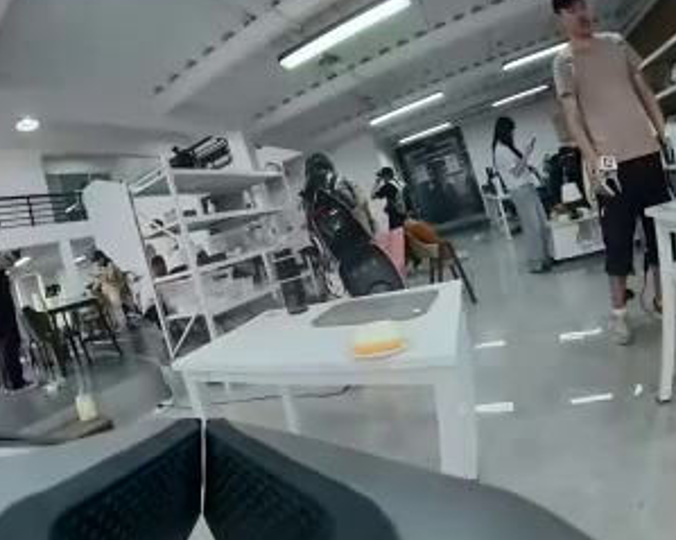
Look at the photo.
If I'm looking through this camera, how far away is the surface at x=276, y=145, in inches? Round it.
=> 198 inches
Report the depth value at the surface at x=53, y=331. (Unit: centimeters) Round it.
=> 250 centimeters
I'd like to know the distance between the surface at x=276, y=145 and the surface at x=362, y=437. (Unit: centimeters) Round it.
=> 442 centimeters
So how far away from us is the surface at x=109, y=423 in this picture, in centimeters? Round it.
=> 175 centimeters
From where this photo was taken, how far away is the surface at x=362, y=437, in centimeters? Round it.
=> 171 centimeters
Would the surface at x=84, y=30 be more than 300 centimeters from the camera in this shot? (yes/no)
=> No
